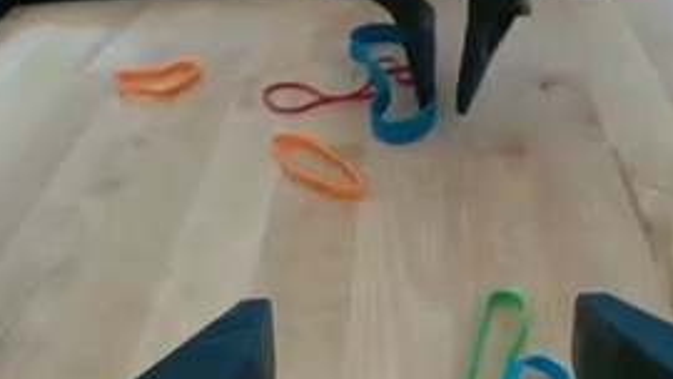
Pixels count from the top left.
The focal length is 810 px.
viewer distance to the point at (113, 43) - 25.4 inches
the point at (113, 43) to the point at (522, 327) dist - 17.1 inches
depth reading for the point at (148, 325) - 14.3 inches
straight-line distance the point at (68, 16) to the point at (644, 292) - 21.5 inches
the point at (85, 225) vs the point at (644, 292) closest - The point at (644, 292)
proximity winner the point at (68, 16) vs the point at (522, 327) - The point at (522, 327)
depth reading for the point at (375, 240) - 15.7 inches
